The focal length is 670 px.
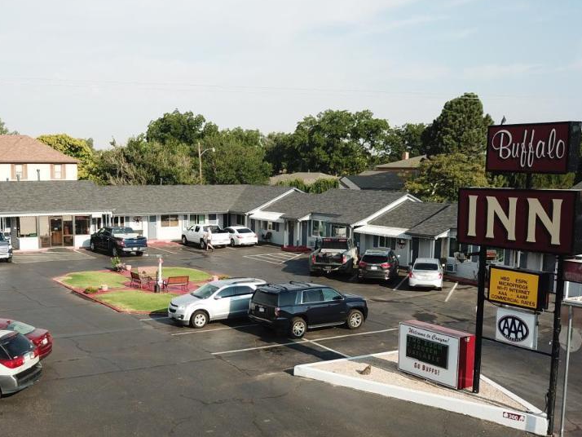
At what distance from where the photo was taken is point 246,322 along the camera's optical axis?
25135 millimetres

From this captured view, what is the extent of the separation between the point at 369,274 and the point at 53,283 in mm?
16215

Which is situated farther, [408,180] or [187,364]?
[408,180]

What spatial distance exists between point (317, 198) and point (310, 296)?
26294 millimetres

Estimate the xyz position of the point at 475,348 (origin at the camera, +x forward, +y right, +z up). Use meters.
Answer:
(17.14, 4.62, -3.29)

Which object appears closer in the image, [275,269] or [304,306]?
[304,306]

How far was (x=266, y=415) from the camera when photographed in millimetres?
15324

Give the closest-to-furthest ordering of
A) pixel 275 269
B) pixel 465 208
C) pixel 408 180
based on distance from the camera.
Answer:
pixel 465 208, pixel 275 269, pixel 408 180

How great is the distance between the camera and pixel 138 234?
150 feet

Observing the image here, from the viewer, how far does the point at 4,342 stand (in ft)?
52.4

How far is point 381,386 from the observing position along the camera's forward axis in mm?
17204

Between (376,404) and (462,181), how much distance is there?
39198 mm

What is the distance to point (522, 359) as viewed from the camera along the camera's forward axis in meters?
21.2

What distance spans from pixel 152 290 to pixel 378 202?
17974mm

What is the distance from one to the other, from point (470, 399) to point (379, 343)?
609cm

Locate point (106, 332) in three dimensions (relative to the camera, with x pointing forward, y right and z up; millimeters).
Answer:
(23002, -6556, -4037)

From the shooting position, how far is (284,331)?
2254 cm

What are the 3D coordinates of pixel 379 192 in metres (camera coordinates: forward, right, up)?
(45.35, 5.78, 1.69)

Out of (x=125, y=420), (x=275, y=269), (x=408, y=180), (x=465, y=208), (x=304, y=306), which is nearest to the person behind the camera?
(x=125, y=420)

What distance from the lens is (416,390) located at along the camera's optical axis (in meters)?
17.0

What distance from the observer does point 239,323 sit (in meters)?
24.9

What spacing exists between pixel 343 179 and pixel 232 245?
102 ft

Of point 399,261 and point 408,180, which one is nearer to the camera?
point 399,261
